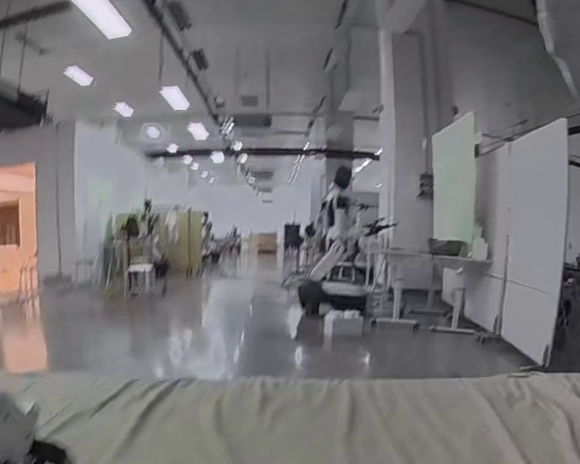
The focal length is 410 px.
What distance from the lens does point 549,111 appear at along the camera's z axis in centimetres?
645.9

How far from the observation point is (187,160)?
7.375 metres

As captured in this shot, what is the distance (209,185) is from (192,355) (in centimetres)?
475.3

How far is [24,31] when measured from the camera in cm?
539.9

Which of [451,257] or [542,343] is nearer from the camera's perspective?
[542,343]

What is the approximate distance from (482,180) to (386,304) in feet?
5.941

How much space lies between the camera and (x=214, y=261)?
688.2 cm

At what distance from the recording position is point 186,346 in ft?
10.568

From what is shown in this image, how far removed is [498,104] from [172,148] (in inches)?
226.58

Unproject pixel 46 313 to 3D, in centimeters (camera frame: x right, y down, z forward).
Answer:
(-292.6, 84.9, 435.5)

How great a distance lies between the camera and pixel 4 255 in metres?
6.024

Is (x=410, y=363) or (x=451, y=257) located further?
(x=451, y=257)

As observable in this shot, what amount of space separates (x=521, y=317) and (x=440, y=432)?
2.835 m

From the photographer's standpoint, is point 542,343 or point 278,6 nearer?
point 542,343

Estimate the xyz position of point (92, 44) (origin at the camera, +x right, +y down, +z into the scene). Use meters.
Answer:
(-3.055, -3.333, 6.115)

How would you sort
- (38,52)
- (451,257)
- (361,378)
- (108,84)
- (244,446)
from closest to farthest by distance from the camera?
(244,446) → (361,378) → (451,257) → (38,52) → (108,84)

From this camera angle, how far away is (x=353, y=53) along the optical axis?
6856 millimetres

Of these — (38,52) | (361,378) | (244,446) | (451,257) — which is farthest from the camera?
(38,52)

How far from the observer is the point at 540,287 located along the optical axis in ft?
9.076

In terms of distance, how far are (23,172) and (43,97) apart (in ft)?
4.486

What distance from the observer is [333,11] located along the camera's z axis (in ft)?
20.486

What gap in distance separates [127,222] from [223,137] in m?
2.443

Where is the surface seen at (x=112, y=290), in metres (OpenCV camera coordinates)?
(-2.497, 0.741, 5.450)
